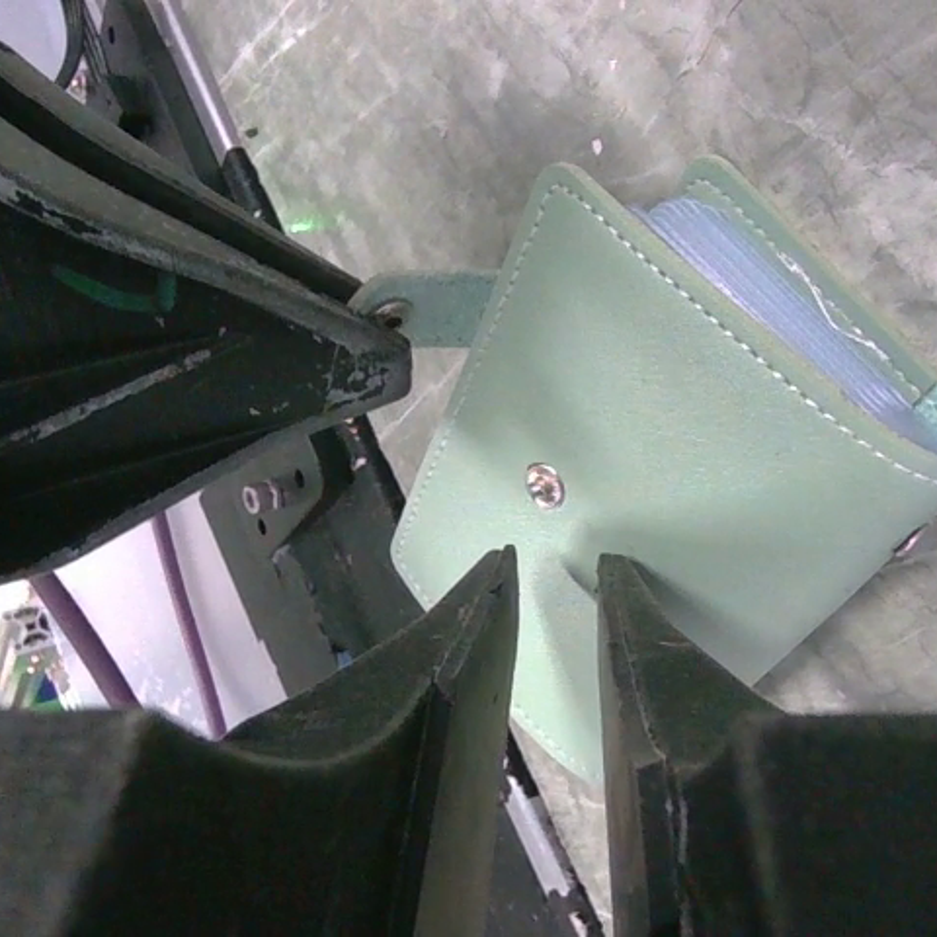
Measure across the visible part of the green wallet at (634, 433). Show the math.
Physical size ≈ 7.8 cm
Opposite edges: (503, 268), (799, 641)
Apparent size = √((799 − 503)² + (641 − 268)²) = 476 px
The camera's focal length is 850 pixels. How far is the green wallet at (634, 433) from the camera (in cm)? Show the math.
Distance from the camera = focal length × physical size / apparent size = 850 × 7.8 / 476 = 13.9 cm
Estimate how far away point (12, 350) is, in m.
0.12
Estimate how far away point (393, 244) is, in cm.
22.5
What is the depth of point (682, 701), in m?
0.08
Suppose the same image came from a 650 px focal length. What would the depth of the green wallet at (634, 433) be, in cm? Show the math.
Distance from the camera = focal length × physical size / apparent size = 650 × 7.8 / 476 = 10.7 cm
